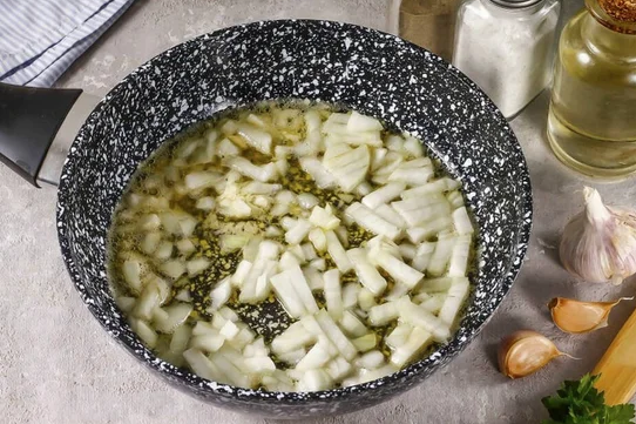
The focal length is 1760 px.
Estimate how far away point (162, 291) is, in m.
0.873
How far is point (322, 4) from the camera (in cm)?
102.4
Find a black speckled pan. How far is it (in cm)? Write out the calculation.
Pixel: (297, 76)
Endpoints: (65, 168), (526, 168)
Apparent span = 526 - 65 = 461 px
Physical span: about 24.0 cm
Distance from the camera = focal length * physical span / apparent span = 1760 * 24.0 / 461 = 91.6 cm
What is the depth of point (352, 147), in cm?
92.8
